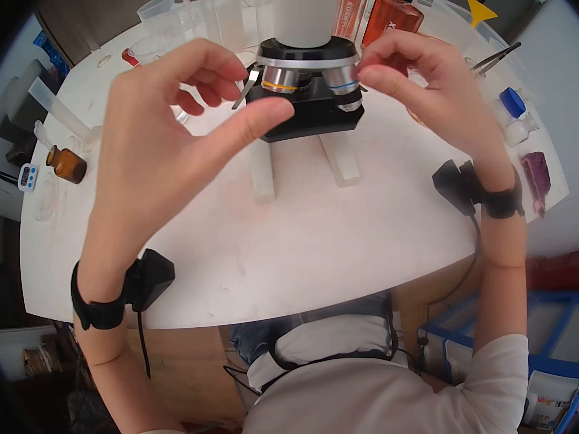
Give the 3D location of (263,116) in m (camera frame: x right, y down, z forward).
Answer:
(-0.013, -0.046, 0.094)

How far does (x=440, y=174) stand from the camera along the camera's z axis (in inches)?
7.23

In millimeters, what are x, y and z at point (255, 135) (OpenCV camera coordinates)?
(-16, -37, 98)

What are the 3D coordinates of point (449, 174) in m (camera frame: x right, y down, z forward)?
(0.161, -0.044, 0.179)

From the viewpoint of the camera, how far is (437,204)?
22.8 centimetres

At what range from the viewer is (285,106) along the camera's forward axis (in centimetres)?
9.5

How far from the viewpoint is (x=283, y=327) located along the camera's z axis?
0.33 m

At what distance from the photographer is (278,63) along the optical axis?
10.0 cm

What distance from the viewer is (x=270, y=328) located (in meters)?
0.34

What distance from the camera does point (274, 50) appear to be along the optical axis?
0.10 m

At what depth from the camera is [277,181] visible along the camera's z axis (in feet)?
0.77

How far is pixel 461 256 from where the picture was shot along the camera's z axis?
221 mm
